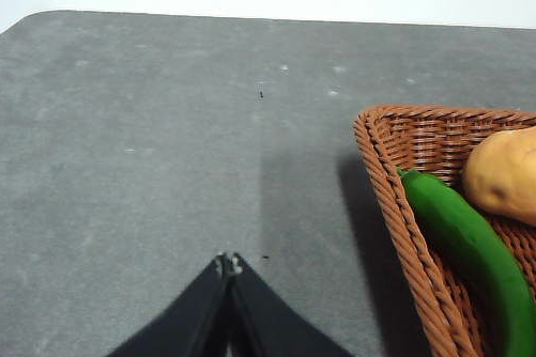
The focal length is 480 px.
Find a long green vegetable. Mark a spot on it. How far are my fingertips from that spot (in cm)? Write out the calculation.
Where the fingertips would meet: pixel (228, 269), depth ≈ 13.3 cm
Long green vegetable: pixel (472, 257), depth ≈ 26.1 cm
Ahead = object depth - fingertip depth = 26.1 - 13.3 = 12.8 cm
Right of the fingertips ≈ 13.0 cm
Down from the fingertips ≈ 1.9 cm
Distance = √(ahead² + right² + down²) = √(12.8² + 13.0² + 1.9²) = 18.3 cm
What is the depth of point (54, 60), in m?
0.574
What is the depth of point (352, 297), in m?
0.282
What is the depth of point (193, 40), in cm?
65.5
